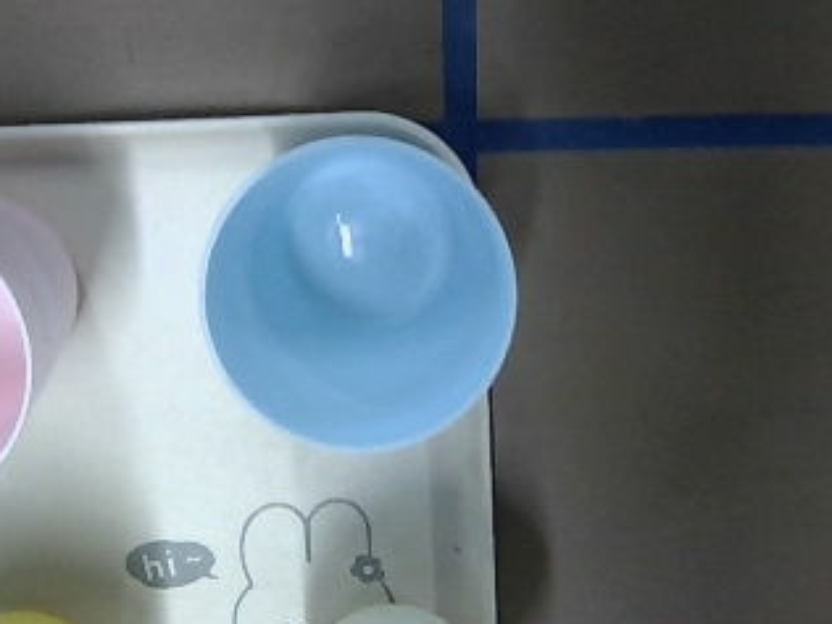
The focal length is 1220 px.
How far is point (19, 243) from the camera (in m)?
0.328
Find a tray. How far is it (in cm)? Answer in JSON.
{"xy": [161, 520], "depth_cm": 39.0}
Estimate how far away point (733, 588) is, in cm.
39.8
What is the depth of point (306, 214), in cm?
37.1
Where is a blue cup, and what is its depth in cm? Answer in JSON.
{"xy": [359, 269], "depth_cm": 37.5}
